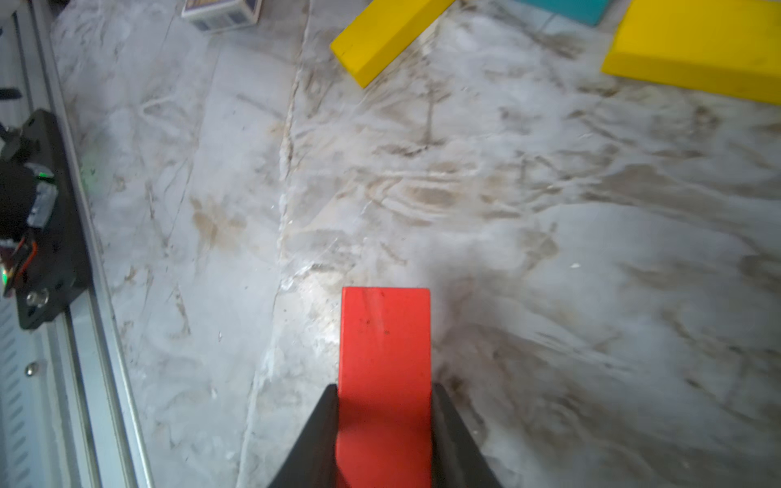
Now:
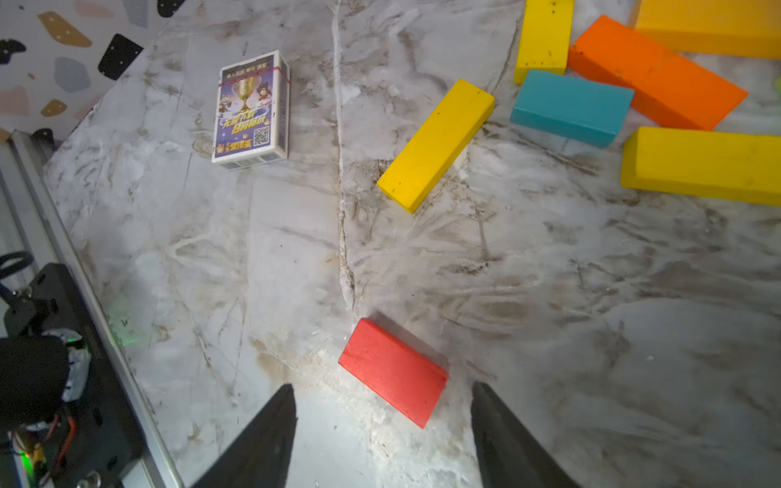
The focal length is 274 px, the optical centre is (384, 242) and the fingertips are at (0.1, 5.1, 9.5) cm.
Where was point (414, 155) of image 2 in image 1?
[372, 16]
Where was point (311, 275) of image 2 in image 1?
[255, 143]
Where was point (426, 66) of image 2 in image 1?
out of view
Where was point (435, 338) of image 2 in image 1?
[356, 217]
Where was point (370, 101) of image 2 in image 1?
out of view
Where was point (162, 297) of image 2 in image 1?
[126, 152]
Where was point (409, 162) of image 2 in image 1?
[365, 24]
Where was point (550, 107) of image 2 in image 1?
out of view
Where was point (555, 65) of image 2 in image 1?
out of view
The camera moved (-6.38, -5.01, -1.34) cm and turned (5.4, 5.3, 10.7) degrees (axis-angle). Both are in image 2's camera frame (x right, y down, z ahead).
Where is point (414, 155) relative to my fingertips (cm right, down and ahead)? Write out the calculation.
Same point in image 1: (372, 16)
Lens distortion: small
With the camera's turn undone = (372, 16) rotated by (-5.4, -5.3, -10.7) degrees = (311, 61)
Shift in x = 311 - 414 = -103 px
Pixels from centre = 311 - 384 = -73 px
Depth = (focal length * move right - pixels from centre * move ahead) / shift = (274 * (-6.38) - (-73) * (-1.34)) / (-103) = (-1748.12 - 97.82) / (-103) = -1845.94 / (-103) = 17.9 cm
Right of the camera: about 1.9 cm
Down from the camera: about -5.4 cm
Offset = (right, down, depth) - fingertips = (1.9, -5.4, 17.9) - (0.1, 5.1, 9.5) = (1.8, -10.5, 8.4) cm
Between the fingers? no
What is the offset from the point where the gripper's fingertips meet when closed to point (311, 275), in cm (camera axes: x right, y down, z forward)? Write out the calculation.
Same point in image 1: (255, 143)
Lens distortion: small
With the camera's turn undone = (255, 143) rotated by (-5.4, -5.3, -10.7) degrees = (212, 195)
Shift in x = 212 - 311 = -99 px
Pixels from centre = 212 - 384 = -172 px
Depth = (focal length * move right - pixels from centre * move ahead) / shift = (274 * (-6.38) - (-172) * (-1.34)) / (-99) = (-1748.12 - 230.48) / (-99) = -1978.6 / (-99) = 20.0 cm
Right of the camera: about -5.3 cm
Down from the camera: about 2.2 cm
Offset = (right, down, depth) - fingertips = (-5.3, 2.2, 20.0) - (0.1, 5.1, 9.5) = (-5.4, -2.9, 10.5) cm
Between the fingers? no
